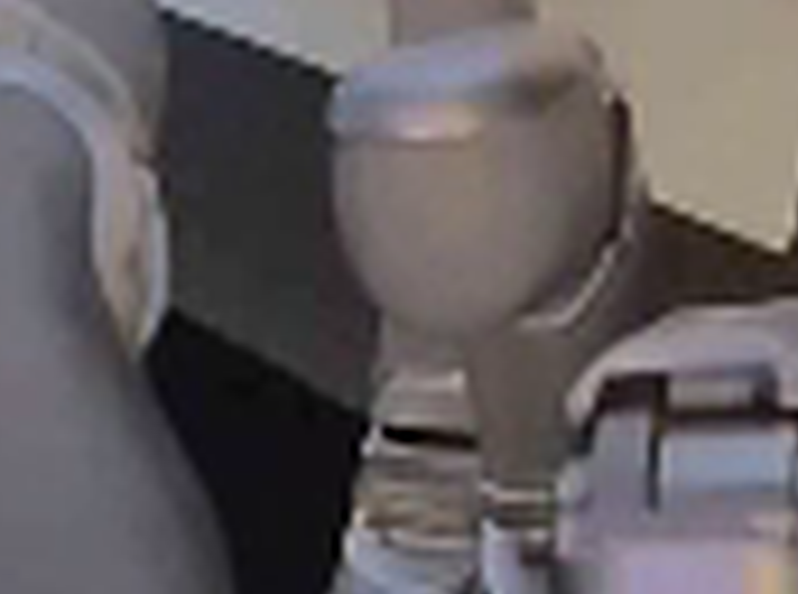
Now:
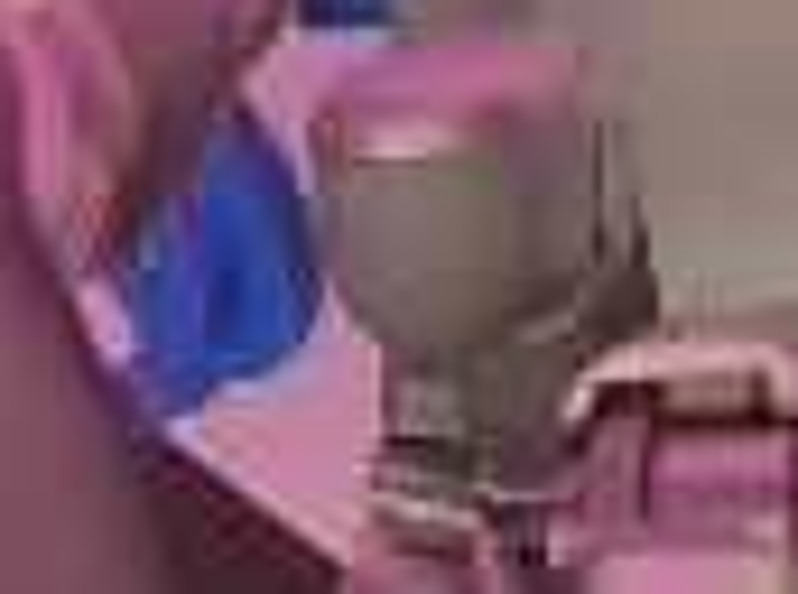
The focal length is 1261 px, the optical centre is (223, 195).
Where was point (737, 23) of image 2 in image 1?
out of view
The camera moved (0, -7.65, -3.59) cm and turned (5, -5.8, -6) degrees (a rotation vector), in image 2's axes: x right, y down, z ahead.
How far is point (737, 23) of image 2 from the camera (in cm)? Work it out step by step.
Match in image 1: out of view, so can't triangulate
Depth by eye ~ 15.5 cm
